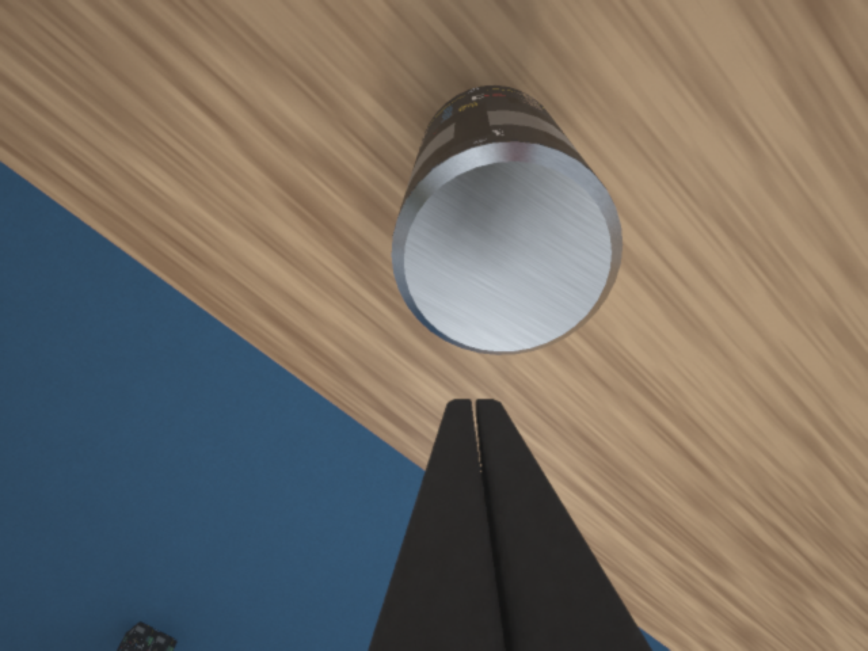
What vertical correction in the tool frame aligns the tool tip with the can at (503, 228), in cm?
2.6 up
Vertical offset of the spot at pixel (678, 105) w.r.t. gripper axis, tool frame. Report lengths in cm.
4.2 up
In your own frame, how far and which ways do you need to move to touch the spot at pixel (31, 144), in cm?
20.3 to the left, 2.3 up, 17.9 forward
tool tip to the spot at pixel (518, 128), distance please
Report lengths in cm. Leave out the unit.
8.4
Should the hand be moved left or right to match up with the can at (503, 228)?
right
Am I to the right of the spot at pixel (678, 105), meaning I should slide left? True or false?
false
